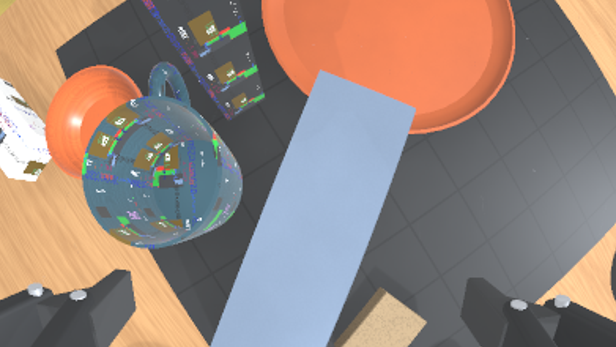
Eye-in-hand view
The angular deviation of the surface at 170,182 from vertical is 90 degrees.
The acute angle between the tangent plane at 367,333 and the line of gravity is 89 degrees.
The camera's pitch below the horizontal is 84 degrees.
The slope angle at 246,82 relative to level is 90 degrees.
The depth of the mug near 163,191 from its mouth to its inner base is 100 mm.
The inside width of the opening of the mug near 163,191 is 76 mm.
